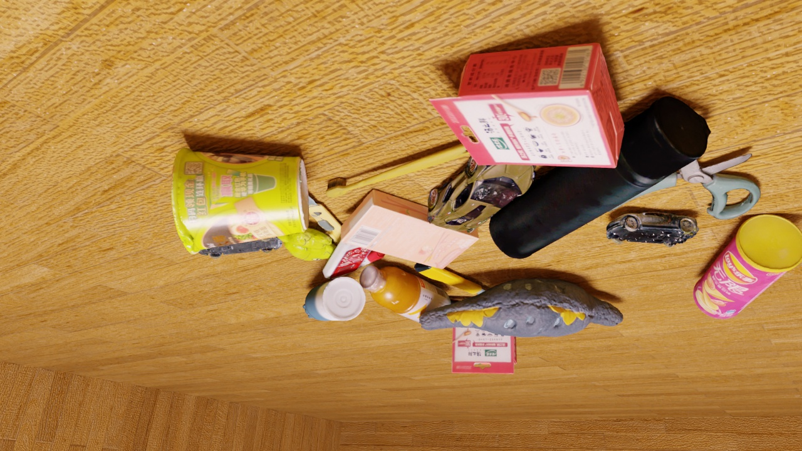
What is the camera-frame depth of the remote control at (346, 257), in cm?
80.3
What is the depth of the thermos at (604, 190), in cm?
57.8
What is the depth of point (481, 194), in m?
0.607
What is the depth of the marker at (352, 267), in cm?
88.7
